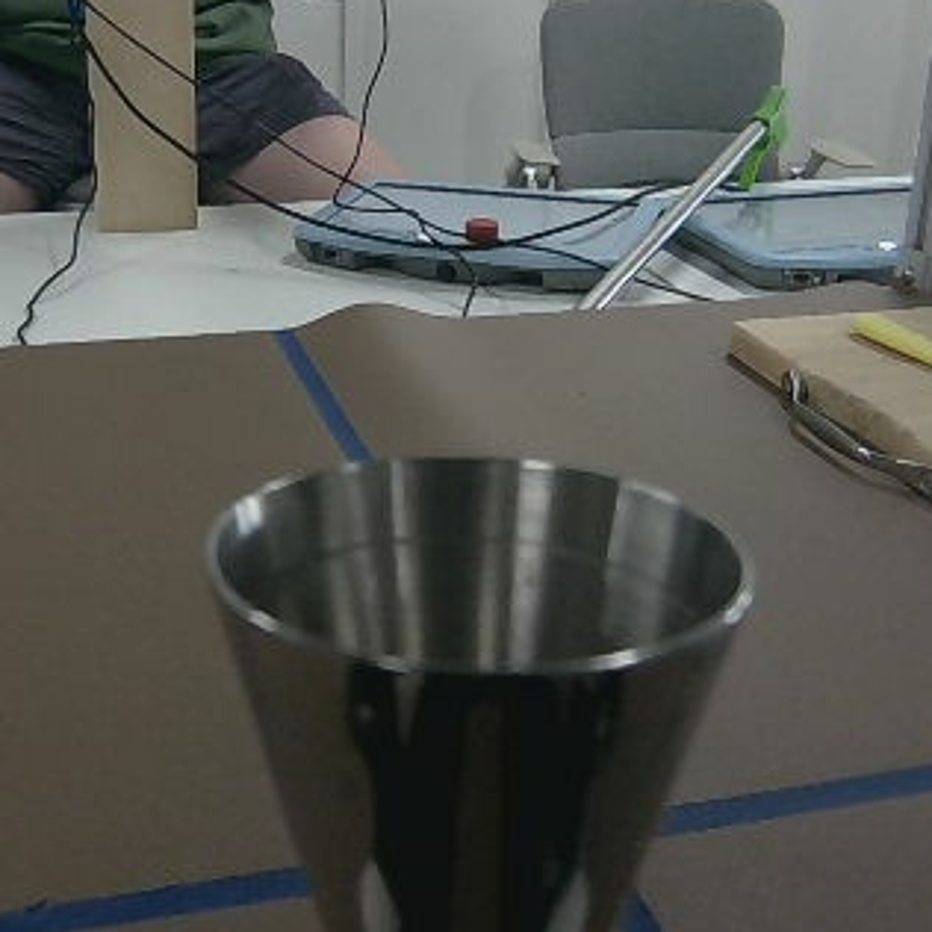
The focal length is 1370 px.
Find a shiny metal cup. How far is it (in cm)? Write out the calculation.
Location: (435, 812)
Opposite edges: (261, 731), (691, 731)
Apparent size = 691 − 261 = 430 px
Physical size ≈ 6.0 cm
Distance from the camera = focal length × physical size / apparent size = 1370 × 6.0 / 430 = 19.1 cm
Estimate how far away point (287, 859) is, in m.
0.338
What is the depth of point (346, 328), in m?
0.715
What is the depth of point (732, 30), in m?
2.403
